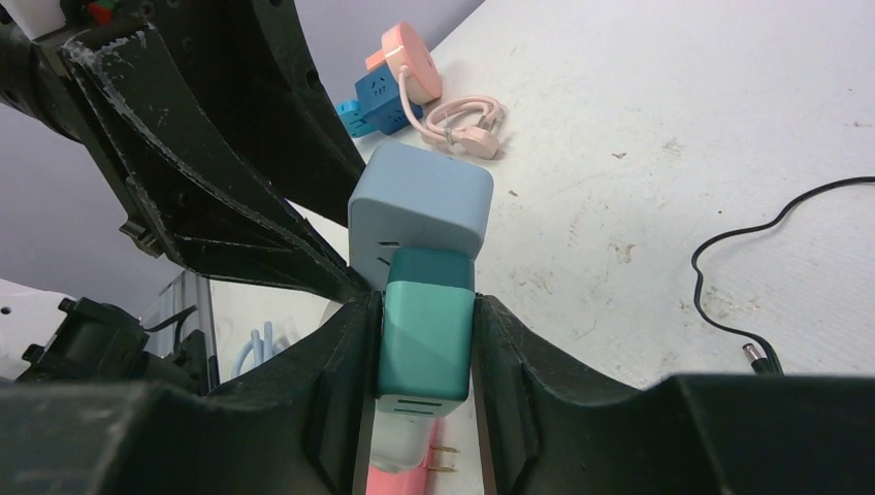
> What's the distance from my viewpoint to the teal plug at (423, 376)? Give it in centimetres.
Approx. 12.1 cm
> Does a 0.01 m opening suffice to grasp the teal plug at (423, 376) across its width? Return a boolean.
False
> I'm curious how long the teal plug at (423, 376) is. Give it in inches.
Approx. 1.9 in
